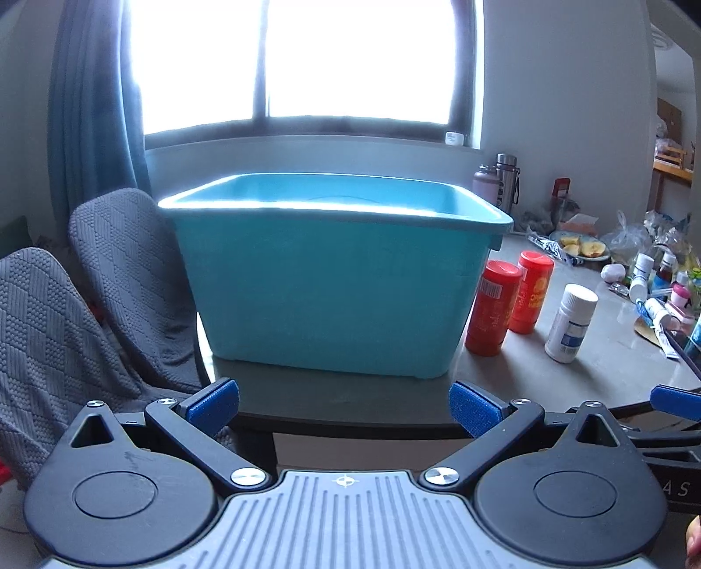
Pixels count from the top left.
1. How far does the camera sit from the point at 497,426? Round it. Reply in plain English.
Close to 8 cm.
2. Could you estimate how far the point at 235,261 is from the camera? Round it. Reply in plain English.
Roughly 27 cm from the viewpoint.
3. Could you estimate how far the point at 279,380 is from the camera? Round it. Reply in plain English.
33 cm, roughly.
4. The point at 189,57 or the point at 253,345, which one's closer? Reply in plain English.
That would be the point at 253,345.
